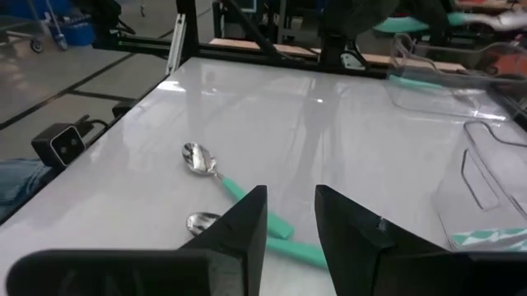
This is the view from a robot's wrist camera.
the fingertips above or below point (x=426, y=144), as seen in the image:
Below
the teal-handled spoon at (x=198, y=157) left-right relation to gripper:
Left
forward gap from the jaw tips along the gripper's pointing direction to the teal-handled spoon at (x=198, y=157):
24.3 cm
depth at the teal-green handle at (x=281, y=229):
28.3 cm
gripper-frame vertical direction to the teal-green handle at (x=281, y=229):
Down
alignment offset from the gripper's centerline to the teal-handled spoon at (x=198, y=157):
Left: 10.2 cm and down: 8.4 cm
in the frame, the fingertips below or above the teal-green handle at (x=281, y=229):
Above
